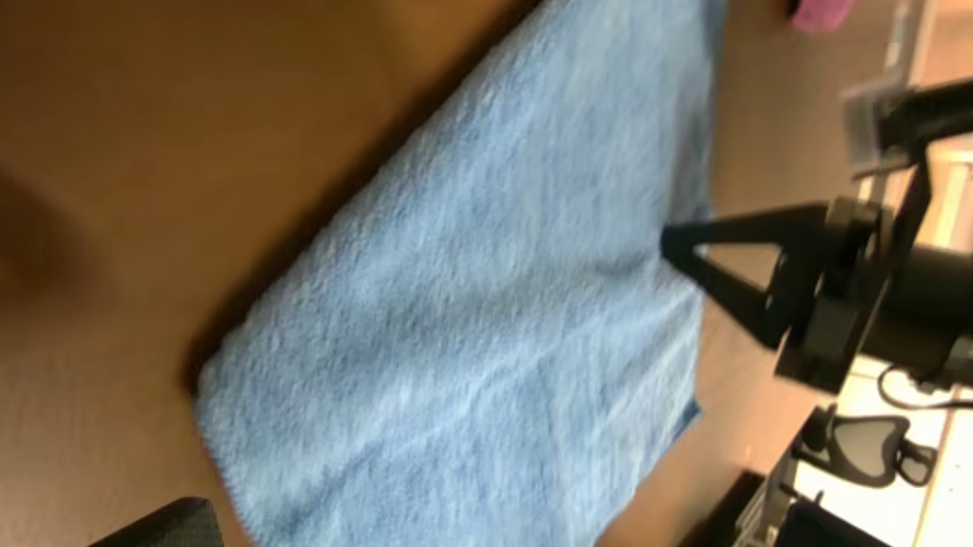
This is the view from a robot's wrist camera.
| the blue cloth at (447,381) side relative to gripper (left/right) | left |
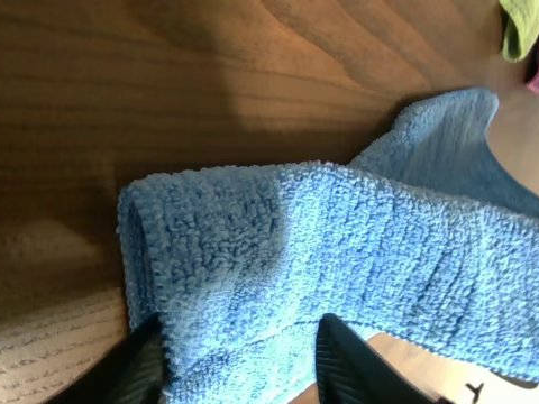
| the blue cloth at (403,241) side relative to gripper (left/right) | right |
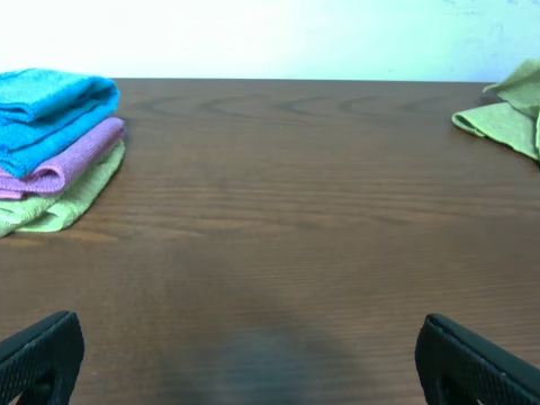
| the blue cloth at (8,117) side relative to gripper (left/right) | left |
